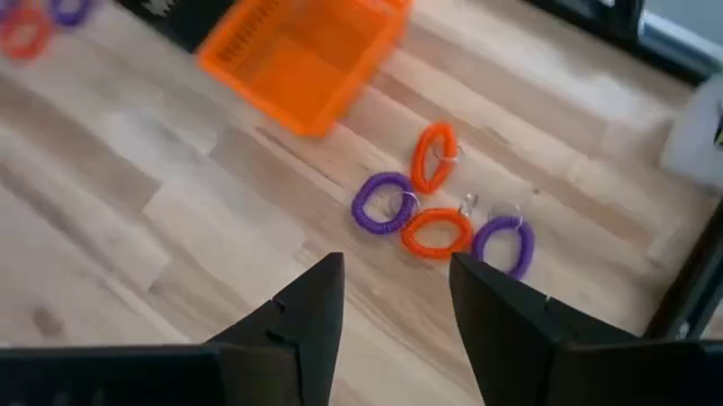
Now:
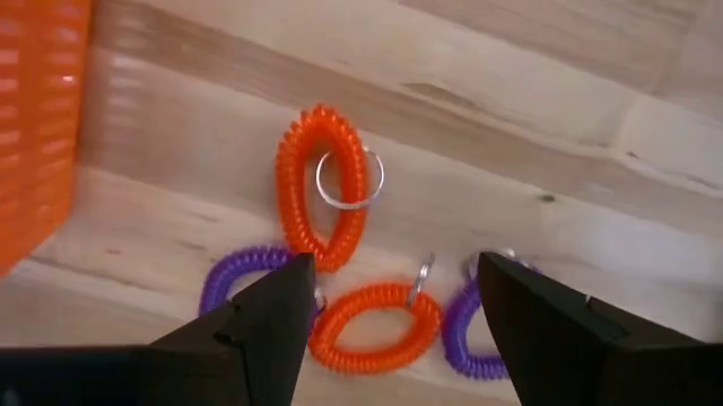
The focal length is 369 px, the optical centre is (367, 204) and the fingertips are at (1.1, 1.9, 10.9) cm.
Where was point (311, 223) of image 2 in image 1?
[423, 171]
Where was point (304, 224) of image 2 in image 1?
[421, 168]
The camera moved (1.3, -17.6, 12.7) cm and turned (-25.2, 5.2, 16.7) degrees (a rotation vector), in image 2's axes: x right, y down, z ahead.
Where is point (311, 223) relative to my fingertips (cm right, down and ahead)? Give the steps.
Same point in image 1: (423, 171)
Lens distortion: small
Corrected for the turn = (423, 171) rotated by (25.2, -5.2, -16.7) degrees = (355, -21)
Disparity in y = -21 − 223 = -244 px
Pixels from centre = -21 − 204 = -225 px
Depth = (focal length × move down − pixels from centre × move ahead) / disparity = (369 × (-17.6) − (-225) × 12.7) / (-244) = (-6494.4 − (-2857.5)) / (-244) = -3636.9 / (-244) = 14.9 cm
Right of the camera = (x − centre x) × depth / focal length = (311 − 367) × 14.9 / 369 = -2.3 cm
Down from the camera = (y − centre y) × depth / focal length = (223 − 204) × 14.9 / 369 = 0.8 cm
From the fingertips = (right, down, depth) − fingertips = (-2.3, 0.8, 14.9) − (1.1, 1.9, 10.9) = (-3.4, -1.1, 4.0) cm
If I closed now, would that point be between the fingertips? no
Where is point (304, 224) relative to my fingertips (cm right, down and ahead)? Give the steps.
Same point in image 1: (421, 168)
Lens distortion: small
Corrected for the turn = (421, 168) rotated by (25.2, -5.2, -16.7) degrees = (352, -24)
Disparity in y = -24 − 224 = -248 px
Pixels from centre = -24 − 204 = -228 px
Depth = (focal length × move down − pixels from centre × move ahead) / disparity = (369 × (-17.6) − (-228) × 12.7) / (-248) = (-6494.4 − (-2895.6)) / (-248) = -3598.8 / (-248) = 14.5 cm
Right of the camera = (x − centre x) × depth / focal length = (304 − 367) × 14.5 / 369 = -2.5 cm
Down from the camera = (y − centre y) × depth / focal length = (224 − 204) × 14.5 / 369 = 0.8 cm
From the fingertips = (right, down, depth) − fingertips = (-2.5, 0.8, 14.5) − (1.1, 1.9, 10.9) = (-3.6, -1.1, 3.6) cm
If I closed now, would that point be between the fingertips? no
